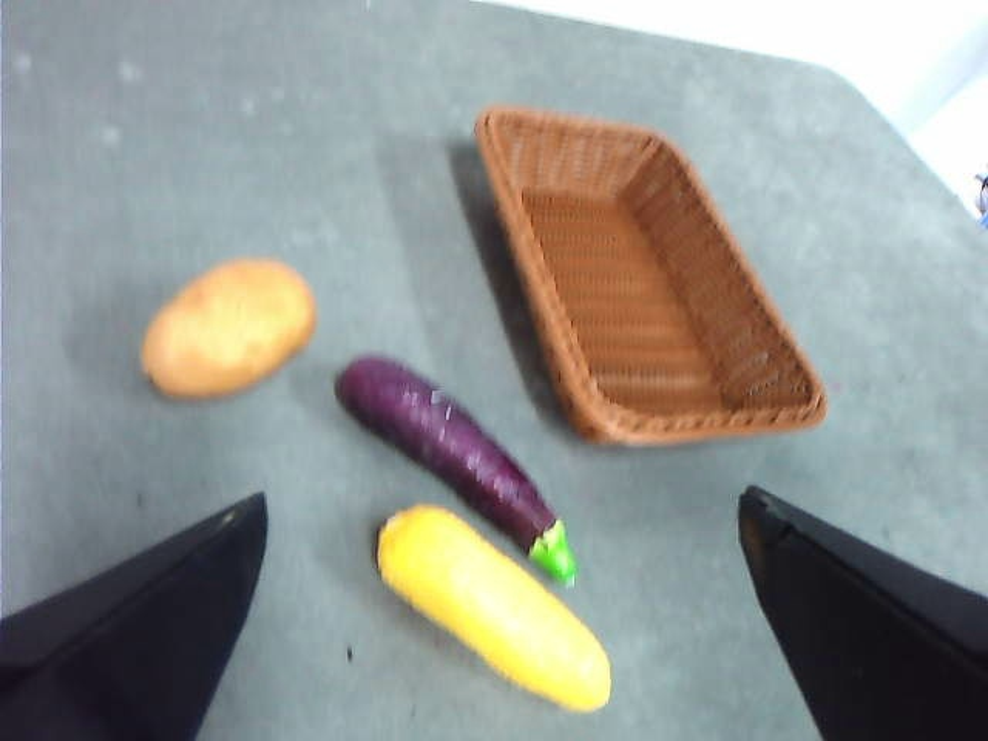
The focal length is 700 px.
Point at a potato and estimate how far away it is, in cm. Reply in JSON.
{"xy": [241, 317], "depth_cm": 35.2}
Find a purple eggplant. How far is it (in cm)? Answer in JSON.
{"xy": [395, 402], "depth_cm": 37.8}
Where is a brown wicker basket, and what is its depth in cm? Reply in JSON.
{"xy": [667, 343], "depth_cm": 53.8}
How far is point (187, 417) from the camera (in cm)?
36.8
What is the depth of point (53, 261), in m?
0.392
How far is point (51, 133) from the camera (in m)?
0.445
